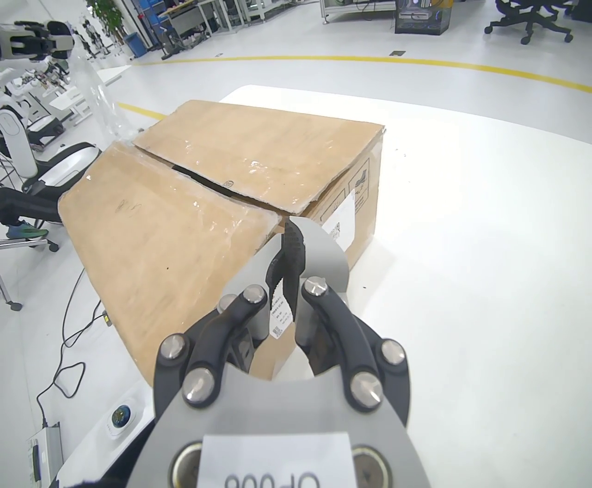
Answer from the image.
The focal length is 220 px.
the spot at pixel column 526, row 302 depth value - 0.22 m
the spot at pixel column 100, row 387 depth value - 0.91 m
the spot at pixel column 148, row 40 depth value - 4.46 m
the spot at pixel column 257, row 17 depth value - 3.97 m
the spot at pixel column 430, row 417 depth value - 0.19 m
